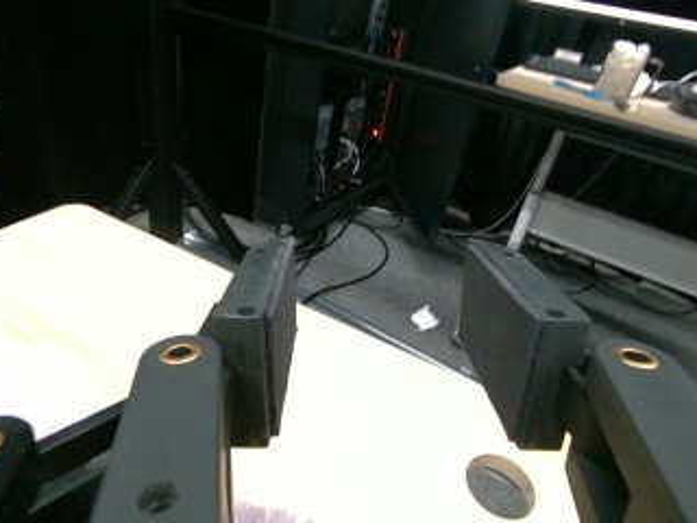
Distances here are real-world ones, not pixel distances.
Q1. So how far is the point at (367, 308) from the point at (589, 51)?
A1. about 96.6 cm

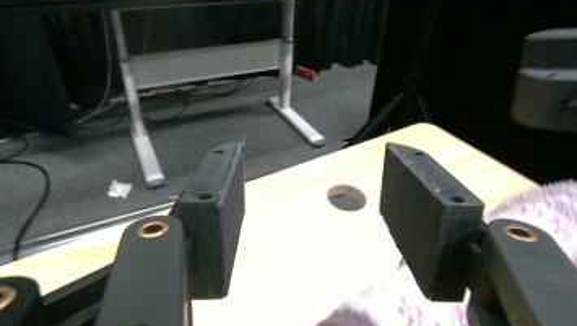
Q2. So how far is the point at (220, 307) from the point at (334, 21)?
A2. about 222.8 cm

